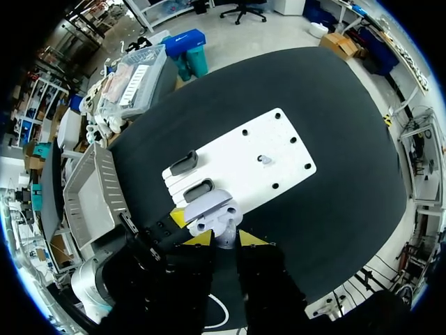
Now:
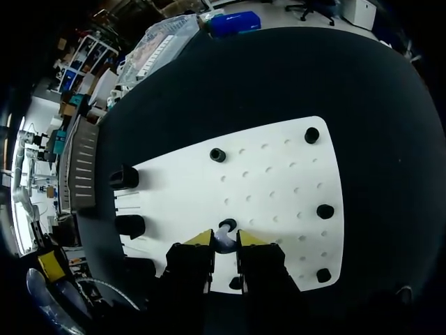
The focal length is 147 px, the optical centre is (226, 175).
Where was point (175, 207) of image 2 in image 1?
[229, 165]
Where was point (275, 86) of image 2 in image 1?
[255, 99]
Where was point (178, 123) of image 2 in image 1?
[211, 125]
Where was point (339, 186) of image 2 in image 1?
[295, 131]
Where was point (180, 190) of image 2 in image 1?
[229, 155]
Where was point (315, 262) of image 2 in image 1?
[301, 163]
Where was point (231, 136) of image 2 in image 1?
[245, 124]
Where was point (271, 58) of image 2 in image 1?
[248, 84]
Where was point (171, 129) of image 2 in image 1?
[207, 129]
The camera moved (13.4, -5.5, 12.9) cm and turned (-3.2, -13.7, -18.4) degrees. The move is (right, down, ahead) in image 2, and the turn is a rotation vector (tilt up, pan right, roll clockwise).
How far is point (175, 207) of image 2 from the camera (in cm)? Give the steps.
In image 1: (229, 165)
Lens distortion: small
Corrected for the turn = (229, 165) rotated by (3.2, 13.7, 18.4) degrees = (269, 164)
Disparity in x = 269 − 175 = 94 px
Pixels from centre = 269 − 226 = 43 px
Depth = (focal length × move right − pixels from centre × move ahead) / disparity = (147 × 13.4 − 43 × 12.9) / 94 = (1969.8 − 554.7) / 94 = 1415.1 / 94 = 15.1 cm
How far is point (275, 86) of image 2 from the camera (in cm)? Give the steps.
In image 1: (255, 99)
Lens distortion: too large to triangulate
Estimated depth ≈ 12.5 cm
